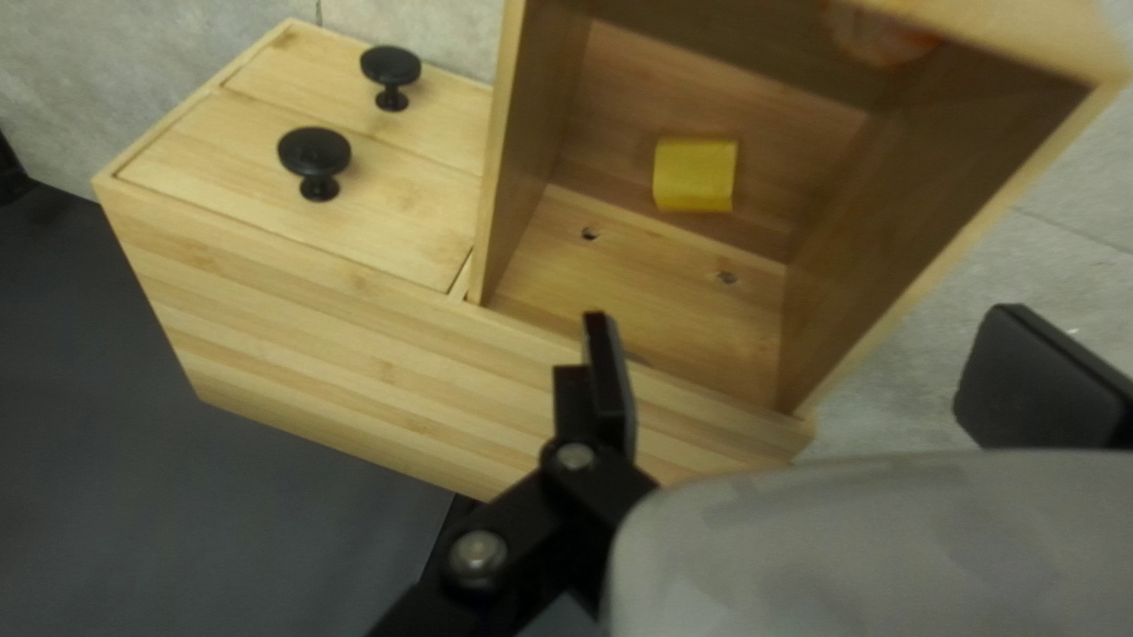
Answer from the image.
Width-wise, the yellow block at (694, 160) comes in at 4.1cm.
